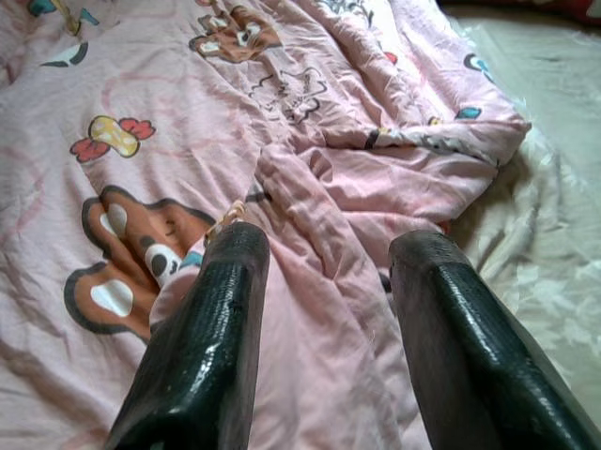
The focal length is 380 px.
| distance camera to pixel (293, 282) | 303 mm |
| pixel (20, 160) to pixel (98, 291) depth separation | 65 mm |
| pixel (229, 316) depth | 62 mm |
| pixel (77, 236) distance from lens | 378 mm |
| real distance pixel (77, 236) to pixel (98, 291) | 71 mm |
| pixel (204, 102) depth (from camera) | 552 mm |
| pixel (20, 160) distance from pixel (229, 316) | 464 mm |
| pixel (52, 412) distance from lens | 279 mm |
